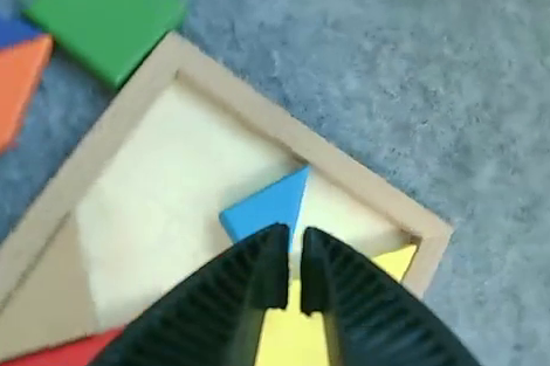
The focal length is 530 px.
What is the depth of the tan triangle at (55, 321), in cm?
14.1
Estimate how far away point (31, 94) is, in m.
0.156
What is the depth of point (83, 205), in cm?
15.8
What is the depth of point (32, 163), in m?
0.157
